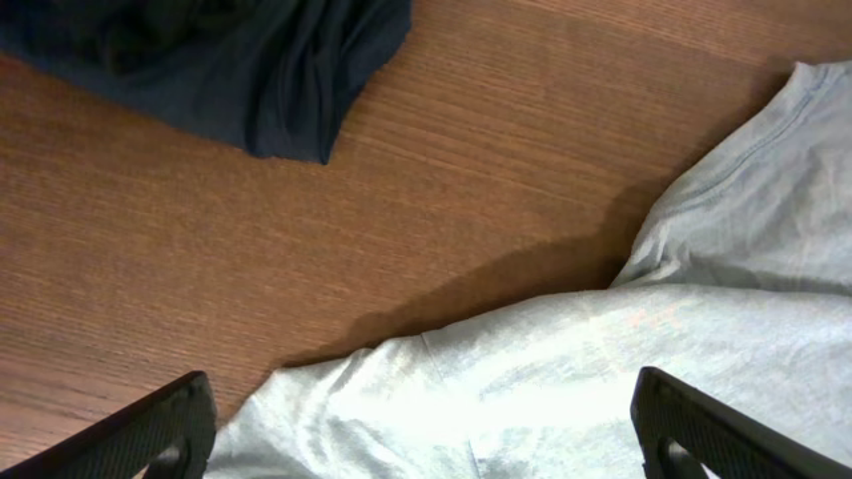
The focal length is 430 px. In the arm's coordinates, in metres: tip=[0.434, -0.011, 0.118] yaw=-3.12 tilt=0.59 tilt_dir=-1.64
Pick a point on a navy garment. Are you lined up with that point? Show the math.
Navy garment: at (246, 71)
Where the gripper would land: (408, 338)
Offset right in the picture ≈ -0.075 m
Offset up in the picture ≈ 0.122 m
Picture right, in the arm's axes = (cos(yaw), sin(yaw)) = (cos(-3.12), sin(-3.12)) = (-1.000, -0.022)
Picture up, in the arm's axes = (-sin(yaw), cos(yaw)) = (0.022, -1.000)
Move = offset right · picture right + offset up · picture up = -0.075 · (-1.000, -0.022) + 0.122 · (0.022, -1.000) = (0.078, -0.120) m
Target = tip + move = (0.434, -0.011) + (0.078, -0.120) = (0.512, -0.131) m
Length of the move = √(0.078² + (-0.120)²) = 0.143 m
Lined up (within 0.02 m)? 0.143 ≥ 0.02, so no
